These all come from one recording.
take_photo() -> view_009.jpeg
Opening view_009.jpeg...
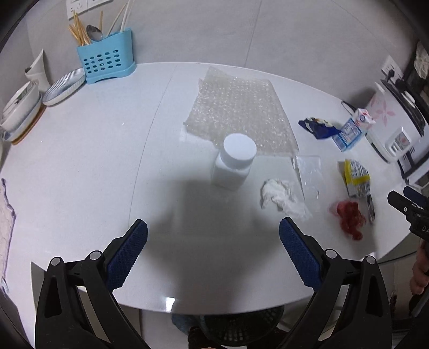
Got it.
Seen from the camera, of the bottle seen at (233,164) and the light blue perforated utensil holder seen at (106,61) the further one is the light blue perforated utensil holder.
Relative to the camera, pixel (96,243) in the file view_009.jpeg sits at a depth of sixteen centimetres.
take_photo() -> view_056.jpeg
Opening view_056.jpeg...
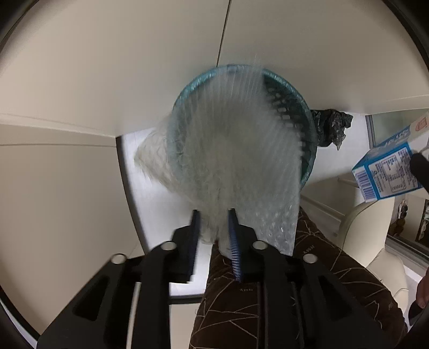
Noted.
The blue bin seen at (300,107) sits twenty-seven centimetres from the camera.
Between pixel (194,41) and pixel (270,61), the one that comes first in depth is pixel (194,41).
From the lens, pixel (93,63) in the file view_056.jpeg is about thirteen centimetres away.
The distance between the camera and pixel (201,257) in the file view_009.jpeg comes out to seventeen centimetres.
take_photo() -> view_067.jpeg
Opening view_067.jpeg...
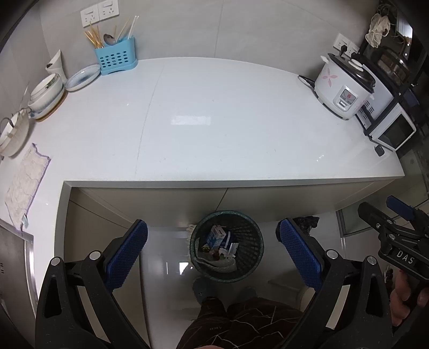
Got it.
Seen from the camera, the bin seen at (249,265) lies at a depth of fifty-seven centimetres.
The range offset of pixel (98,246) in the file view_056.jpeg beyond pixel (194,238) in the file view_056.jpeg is thirty-one centimetres.
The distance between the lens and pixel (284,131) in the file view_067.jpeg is forty-one centimetres.
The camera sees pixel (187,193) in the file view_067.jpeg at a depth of forty-two centimetres.
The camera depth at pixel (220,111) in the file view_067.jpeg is forty-one centimetres.
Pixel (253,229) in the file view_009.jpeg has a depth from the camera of twenty centimetres.
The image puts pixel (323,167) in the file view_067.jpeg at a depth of thirty-seven centimetres.
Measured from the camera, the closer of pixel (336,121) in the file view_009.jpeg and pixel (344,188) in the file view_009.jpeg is pixel (344,188) in the file view_009.jpeg.
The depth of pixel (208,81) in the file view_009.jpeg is thirty-four centimetres.
